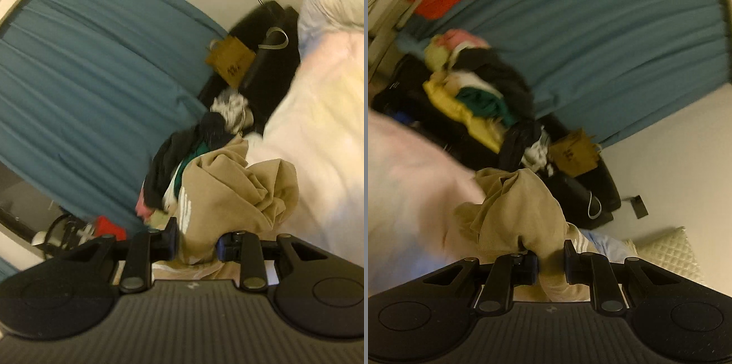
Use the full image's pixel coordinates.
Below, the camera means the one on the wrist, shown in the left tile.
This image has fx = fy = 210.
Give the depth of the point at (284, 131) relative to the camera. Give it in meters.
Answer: 0.370m
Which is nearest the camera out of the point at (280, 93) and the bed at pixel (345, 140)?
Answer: the bed at pixel (345, 140)
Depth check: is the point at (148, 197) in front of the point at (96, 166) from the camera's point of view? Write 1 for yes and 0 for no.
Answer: 1
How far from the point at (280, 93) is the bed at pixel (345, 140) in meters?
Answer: 0.607m
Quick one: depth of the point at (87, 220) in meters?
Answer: 1.223m
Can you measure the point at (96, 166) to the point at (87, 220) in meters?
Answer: 0.354m
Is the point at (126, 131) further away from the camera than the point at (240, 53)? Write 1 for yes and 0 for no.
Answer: 1
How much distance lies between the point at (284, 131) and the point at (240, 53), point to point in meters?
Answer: 0.956m
